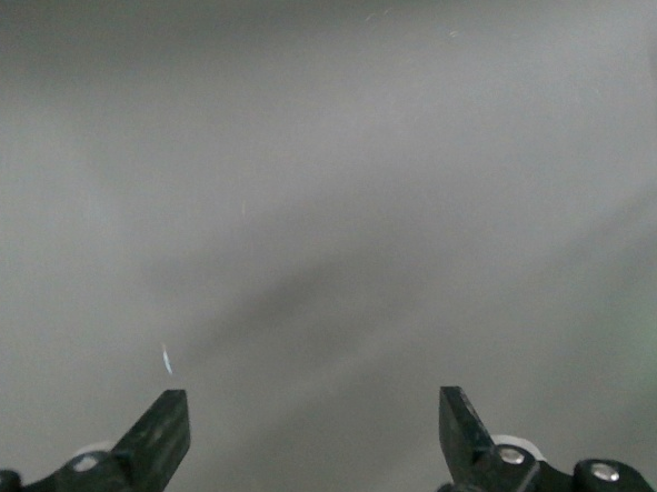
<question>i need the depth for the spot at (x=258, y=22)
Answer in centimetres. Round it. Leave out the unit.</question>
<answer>39</answer>
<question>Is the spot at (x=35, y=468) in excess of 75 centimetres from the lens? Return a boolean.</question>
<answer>False</answer>
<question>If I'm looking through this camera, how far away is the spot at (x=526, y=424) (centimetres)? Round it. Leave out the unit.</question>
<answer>57</answer>
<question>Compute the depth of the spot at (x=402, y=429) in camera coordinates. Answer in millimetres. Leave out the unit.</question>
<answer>488</answer>
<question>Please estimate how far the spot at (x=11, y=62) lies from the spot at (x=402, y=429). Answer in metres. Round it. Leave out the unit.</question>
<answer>0.50</answer>
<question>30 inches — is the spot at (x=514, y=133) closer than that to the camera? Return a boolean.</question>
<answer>True</answer>
